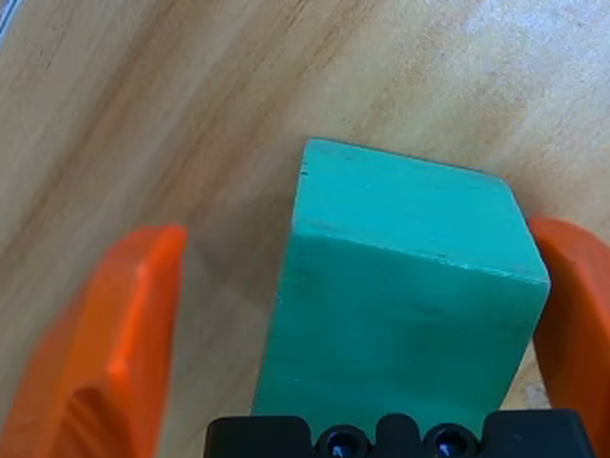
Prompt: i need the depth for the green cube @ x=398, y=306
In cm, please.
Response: 11.1 cm

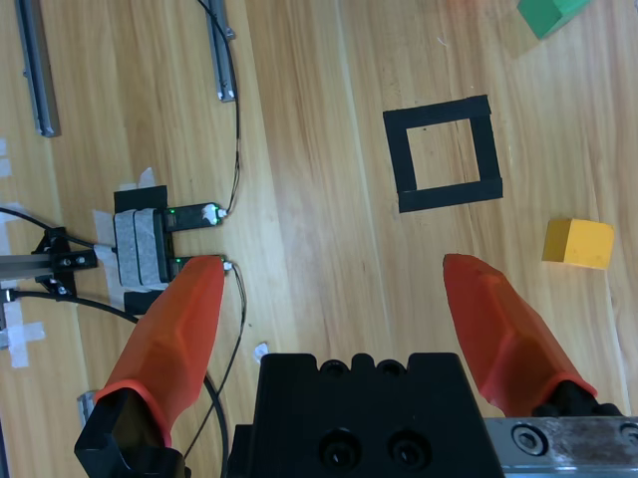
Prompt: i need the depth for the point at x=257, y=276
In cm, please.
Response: 39.4 cm

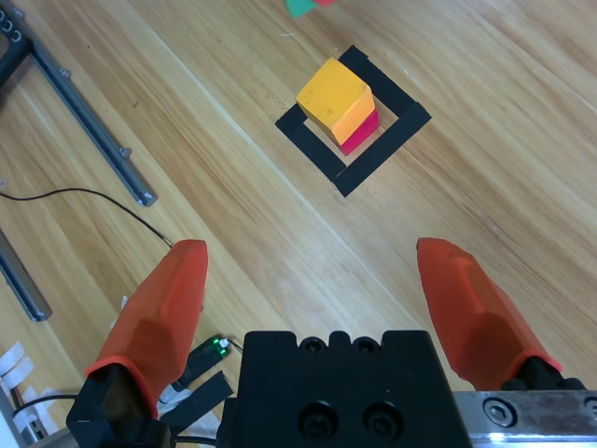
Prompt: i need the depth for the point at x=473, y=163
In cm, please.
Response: 30.6 cm

